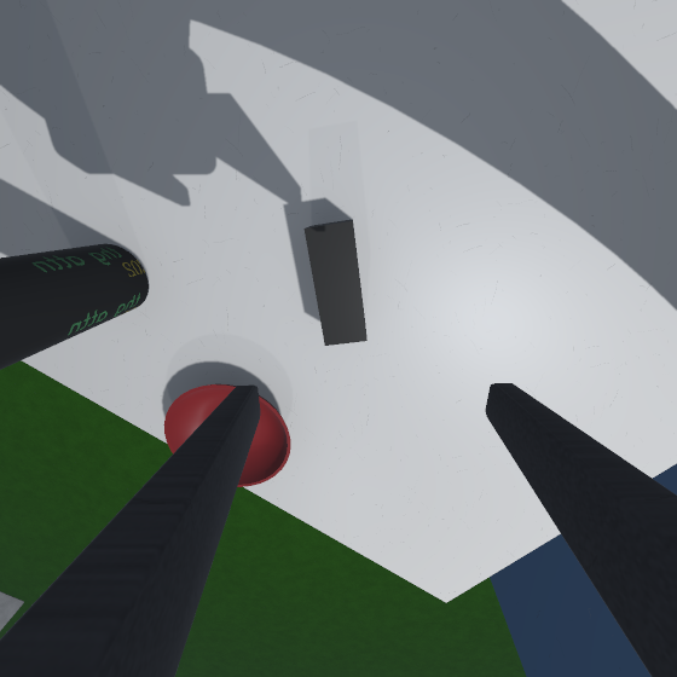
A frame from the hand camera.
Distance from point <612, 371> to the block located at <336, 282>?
24.9 centimetres
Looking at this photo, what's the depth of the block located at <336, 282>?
20.6 centimetres
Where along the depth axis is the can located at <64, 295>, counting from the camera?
17.6 centimetres
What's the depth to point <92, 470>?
155.8 centimetres
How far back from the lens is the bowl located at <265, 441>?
30.3 centimetres
